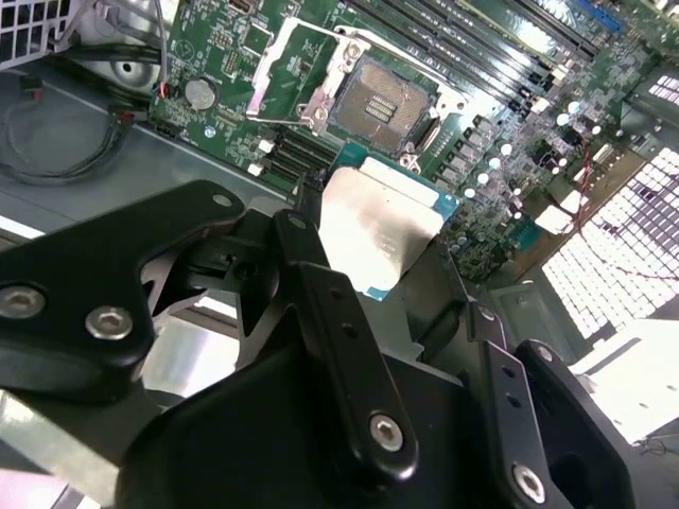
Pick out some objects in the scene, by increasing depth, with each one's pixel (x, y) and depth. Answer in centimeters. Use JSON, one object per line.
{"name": "black cable", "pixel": [119, 126], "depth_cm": 26.6}
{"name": "black cable", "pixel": [106, 52], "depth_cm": 28.4}
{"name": "green computer motherboard", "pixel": [490, 102], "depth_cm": 28.6}
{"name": "black cable", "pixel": [66, 66], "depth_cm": 29.2}

